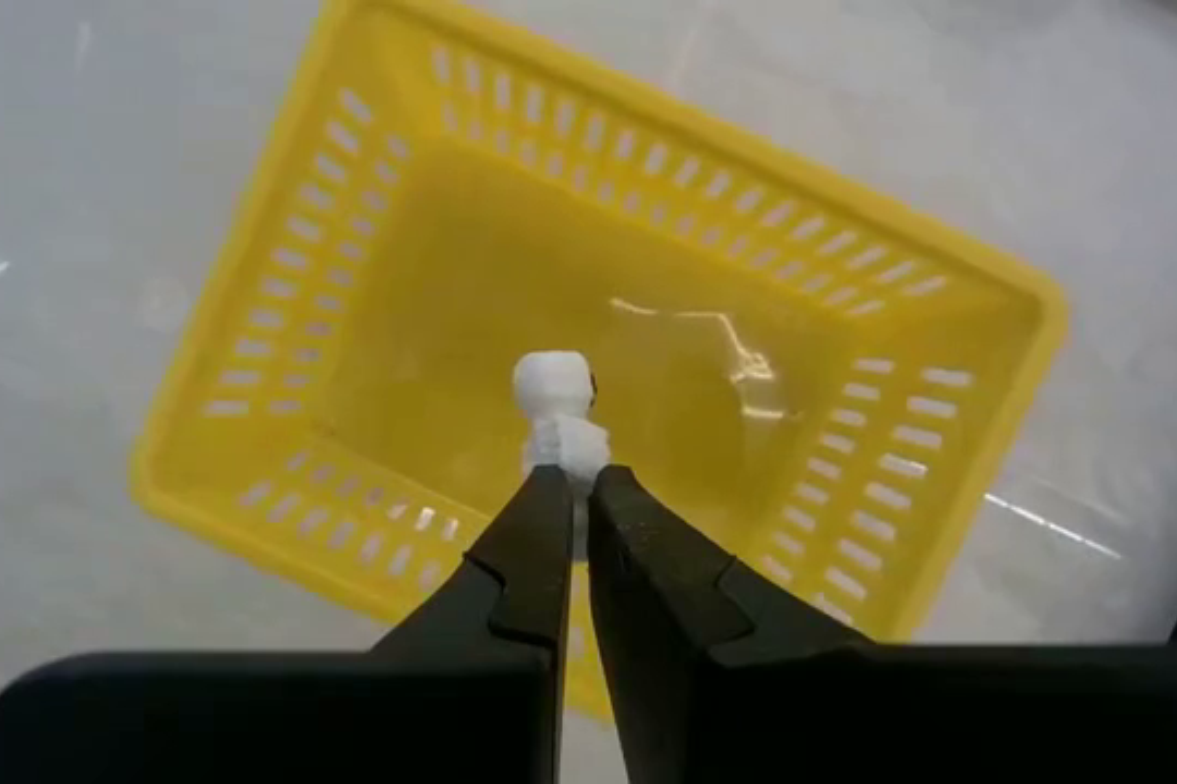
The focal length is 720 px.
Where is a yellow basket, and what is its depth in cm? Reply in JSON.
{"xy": [506, 207], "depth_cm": 18.8}
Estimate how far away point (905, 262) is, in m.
0.145
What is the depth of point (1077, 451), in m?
0.195
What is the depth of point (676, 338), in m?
0.191
